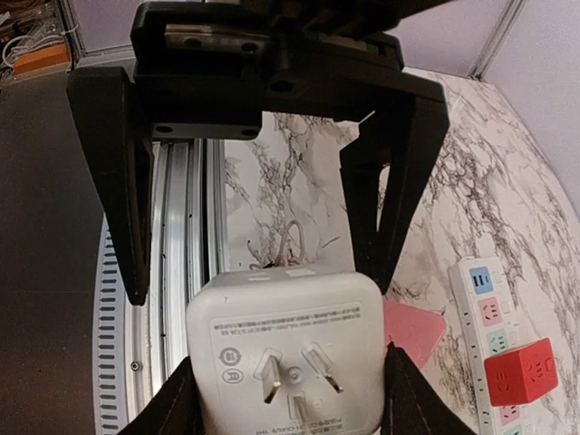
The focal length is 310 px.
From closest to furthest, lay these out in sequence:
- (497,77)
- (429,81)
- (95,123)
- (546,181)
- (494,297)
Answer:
(95,123) < (429,81) < (494,297) < (546,181) < (497,77)

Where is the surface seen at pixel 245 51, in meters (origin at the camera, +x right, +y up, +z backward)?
(-0.013, 0.058, -0.099)

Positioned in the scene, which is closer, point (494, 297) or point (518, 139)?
point (494, 297)

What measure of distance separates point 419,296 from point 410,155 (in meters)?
0.293

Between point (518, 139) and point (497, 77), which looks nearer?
point (518, 139)

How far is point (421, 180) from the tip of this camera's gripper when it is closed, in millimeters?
84

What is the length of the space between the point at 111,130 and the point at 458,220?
0.453 m

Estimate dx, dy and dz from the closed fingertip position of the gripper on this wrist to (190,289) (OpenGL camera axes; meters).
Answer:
(-0.100, -0.028, -0.228)

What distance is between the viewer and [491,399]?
252mm

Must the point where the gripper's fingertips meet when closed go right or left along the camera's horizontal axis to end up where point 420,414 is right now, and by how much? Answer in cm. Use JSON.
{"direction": "right", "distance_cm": 3.4}

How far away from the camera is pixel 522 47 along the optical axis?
55.2 centimetres

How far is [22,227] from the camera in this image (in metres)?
0.326

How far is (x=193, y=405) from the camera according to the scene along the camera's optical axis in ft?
0.266

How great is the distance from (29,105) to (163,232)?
1.432 ft

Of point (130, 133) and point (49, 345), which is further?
point (49, 345)

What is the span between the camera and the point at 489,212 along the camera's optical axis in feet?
1.406

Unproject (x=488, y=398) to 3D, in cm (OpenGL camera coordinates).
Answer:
(23.3, -20.6, -25.8)

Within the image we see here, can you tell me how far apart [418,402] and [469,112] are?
2.222 feet

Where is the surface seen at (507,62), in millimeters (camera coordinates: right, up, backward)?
(596, 406, -614)

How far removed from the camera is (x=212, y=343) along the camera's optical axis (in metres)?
0.077

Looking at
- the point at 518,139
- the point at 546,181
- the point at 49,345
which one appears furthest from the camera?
the point at 518,139

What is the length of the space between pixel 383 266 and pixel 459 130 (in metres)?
0.540

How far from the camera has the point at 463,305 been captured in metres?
0.326

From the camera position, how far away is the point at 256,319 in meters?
0.079

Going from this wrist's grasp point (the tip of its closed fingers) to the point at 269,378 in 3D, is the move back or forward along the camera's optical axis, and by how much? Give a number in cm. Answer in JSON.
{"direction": "back", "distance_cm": 1.9}

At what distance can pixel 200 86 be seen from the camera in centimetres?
11.1

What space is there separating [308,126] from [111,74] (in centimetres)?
41.4
